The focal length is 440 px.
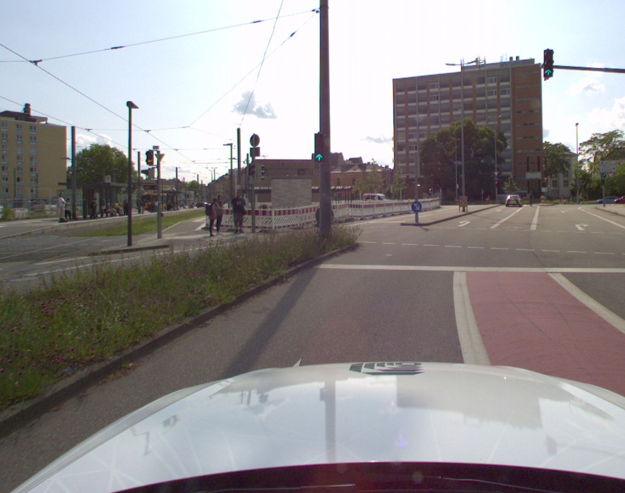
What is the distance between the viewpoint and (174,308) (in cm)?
552

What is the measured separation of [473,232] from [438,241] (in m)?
3.84

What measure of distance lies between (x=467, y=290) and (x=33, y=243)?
59.3 feet

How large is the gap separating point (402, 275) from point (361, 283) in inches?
42.0

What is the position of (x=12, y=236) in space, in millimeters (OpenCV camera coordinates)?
(-13409, -634, 22551)

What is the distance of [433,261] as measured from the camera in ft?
32.9

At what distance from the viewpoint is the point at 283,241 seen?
30.1 ft

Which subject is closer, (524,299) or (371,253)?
(524,299)

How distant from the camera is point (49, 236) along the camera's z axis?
2321 cm

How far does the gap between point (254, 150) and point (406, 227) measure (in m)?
7.98

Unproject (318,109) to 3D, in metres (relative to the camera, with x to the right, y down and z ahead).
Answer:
(0.24, -3.85, 12.30)

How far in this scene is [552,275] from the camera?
8075mm

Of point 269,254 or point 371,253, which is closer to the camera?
point 269,254

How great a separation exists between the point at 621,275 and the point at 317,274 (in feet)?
19.2

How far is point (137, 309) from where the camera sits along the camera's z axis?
550 cm

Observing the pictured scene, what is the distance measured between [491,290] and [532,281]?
4.12 feet

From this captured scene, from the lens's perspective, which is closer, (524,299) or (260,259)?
(524,299)

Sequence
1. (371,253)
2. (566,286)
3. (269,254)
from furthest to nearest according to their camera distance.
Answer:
(371,253) > (269,254) > (566,286)

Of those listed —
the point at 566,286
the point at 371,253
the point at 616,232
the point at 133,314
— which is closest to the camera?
the point at 133,314

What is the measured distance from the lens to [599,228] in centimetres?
1831

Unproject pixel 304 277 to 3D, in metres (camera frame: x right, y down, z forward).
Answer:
(-0.08, 0.54, 8.32)

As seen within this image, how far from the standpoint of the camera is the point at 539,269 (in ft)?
28.4

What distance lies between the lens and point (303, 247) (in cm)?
983
